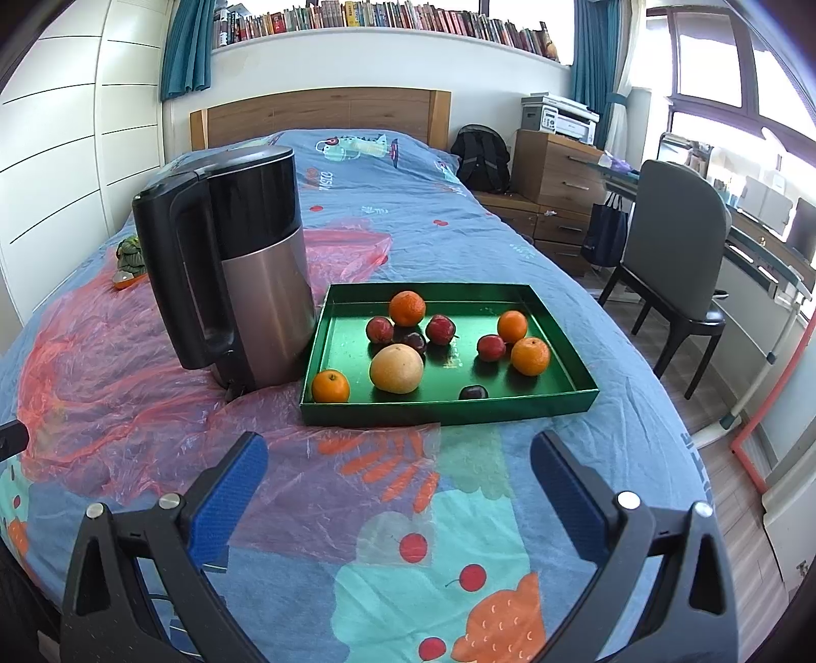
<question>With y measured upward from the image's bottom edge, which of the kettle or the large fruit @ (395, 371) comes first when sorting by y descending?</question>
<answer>the kettle</answer>
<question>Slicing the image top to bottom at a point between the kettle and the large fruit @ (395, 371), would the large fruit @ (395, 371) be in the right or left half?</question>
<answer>right</answer>
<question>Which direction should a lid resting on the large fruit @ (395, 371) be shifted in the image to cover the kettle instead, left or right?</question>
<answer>left</answer>
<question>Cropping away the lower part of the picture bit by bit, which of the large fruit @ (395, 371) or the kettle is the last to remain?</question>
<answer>the kettle</answer>
